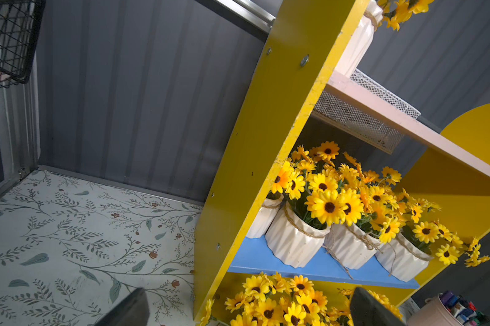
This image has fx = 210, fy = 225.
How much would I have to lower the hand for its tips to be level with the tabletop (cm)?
About 29.9 cm.
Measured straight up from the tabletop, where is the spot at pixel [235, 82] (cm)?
About 32.5 cm.
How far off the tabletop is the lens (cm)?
About 38.1 cm.
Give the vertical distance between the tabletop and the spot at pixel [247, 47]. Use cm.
About 39.8 cm.
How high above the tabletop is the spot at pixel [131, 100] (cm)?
About 19.9 cm.
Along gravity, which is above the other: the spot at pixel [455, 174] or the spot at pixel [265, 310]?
The spot at pixel [455, 174].
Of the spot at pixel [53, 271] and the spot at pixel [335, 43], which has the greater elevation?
The spot at pixel [335, 43].
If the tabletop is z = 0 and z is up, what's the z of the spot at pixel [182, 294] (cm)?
About 0.0 cm.
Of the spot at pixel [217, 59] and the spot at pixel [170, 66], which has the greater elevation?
The spot at pixel [217, 59].
